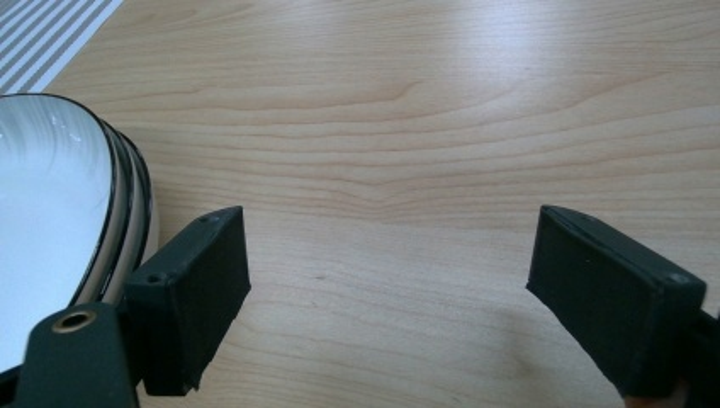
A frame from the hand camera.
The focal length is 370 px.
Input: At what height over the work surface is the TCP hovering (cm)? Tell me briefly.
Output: The fingertips are 3.4 cm off the work surface.
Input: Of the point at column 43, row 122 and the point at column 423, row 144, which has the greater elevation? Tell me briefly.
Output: The one that's higher is the point at column 43, row 122.
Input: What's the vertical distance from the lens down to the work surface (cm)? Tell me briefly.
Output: The lens's height over the work surface is 13.1 cm.
